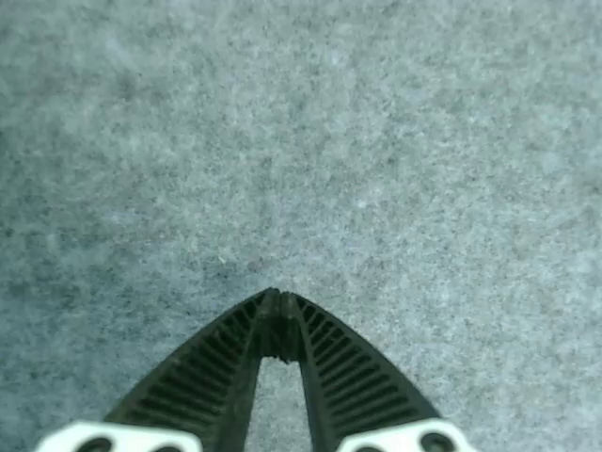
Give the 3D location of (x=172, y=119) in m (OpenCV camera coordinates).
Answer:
(-0.045, -0.035, 0.138)

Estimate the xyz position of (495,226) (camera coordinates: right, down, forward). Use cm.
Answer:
(6.4, 0.0, 14.7)

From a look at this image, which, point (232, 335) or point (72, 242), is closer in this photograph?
point (232, 335)

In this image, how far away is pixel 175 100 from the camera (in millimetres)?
138

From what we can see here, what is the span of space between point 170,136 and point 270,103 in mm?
34

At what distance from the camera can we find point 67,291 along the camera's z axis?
13.1cm

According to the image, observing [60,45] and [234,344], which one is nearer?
[234,344]

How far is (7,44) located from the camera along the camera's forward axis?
5.29 inches

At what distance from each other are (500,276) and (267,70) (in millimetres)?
106

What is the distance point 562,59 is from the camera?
0.509 ft

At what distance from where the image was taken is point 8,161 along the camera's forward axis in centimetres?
13.2

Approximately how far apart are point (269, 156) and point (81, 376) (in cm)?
8.9

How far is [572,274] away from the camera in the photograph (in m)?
0.149

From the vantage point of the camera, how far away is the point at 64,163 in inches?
5.26

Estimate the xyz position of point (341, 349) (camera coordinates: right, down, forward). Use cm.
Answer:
(0.7, 2.9, 10.0)

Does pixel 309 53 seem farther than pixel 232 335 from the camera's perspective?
Yes

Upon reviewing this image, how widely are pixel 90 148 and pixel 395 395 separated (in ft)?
0.379

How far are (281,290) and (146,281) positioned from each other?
4.3 centimetres

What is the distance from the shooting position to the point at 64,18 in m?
0.137

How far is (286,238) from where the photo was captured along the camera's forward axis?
0.139m
